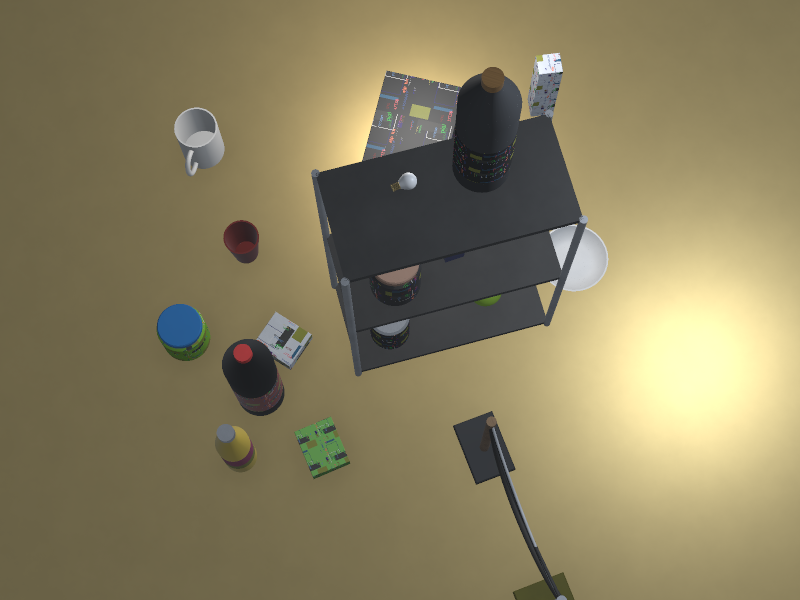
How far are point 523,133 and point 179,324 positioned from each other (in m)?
0.79

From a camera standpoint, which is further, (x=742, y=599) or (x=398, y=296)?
(x=742, y=599)

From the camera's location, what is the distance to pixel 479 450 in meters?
2.62

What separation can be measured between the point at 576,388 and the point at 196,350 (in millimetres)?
709

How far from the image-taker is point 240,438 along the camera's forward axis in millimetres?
2466

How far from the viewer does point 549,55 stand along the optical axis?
263.7 centimetres

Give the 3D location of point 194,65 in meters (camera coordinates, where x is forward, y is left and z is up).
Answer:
(2.849, 0.410, 0.468)

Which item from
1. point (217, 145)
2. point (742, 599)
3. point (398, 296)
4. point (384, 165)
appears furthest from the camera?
point (217, 145)

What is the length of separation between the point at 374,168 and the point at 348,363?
0.61 m

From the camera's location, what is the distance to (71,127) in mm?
2813

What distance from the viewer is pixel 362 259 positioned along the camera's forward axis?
211.4cm

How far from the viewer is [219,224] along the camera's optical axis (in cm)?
275.5

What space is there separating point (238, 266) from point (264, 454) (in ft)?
1.21

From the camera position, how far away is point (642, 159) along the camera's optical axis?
9.145 ft

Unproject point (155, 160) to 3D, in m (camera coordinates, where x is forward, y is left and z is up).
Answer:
(2.792, 0.479, 0.273)

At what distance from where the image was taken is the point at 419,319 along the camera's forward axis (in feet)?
8.82
